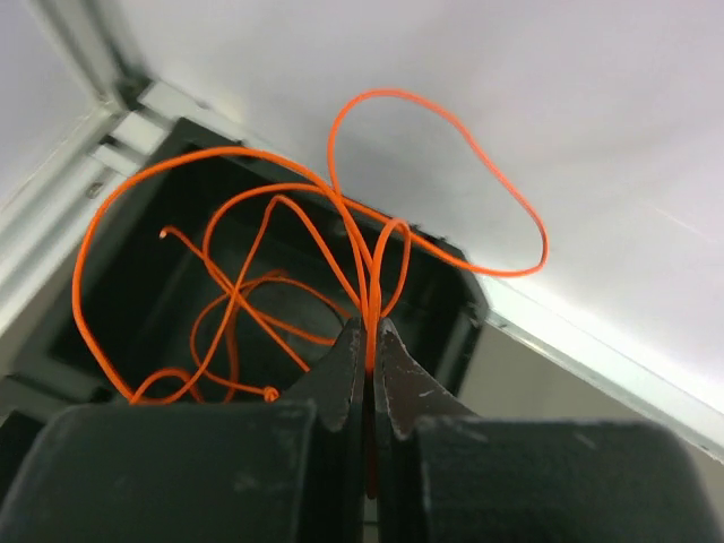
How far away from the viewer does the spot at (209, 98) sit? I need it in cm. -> It's 28.6 centimetres away.
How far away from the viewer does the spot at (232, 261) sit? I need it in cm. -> It's 25.8 centimetres away.
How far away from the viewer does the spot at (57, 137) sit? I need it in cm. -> It's 27.9 centimetres away.
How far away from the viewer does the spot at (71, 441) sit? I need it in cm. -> It's 3.3 centimetres away.
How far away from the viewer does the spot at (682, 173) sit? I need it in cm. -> It's 16.2 centimetres away.
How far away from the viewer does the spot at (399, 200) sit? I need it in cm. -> It's 28.1 centimetres away.
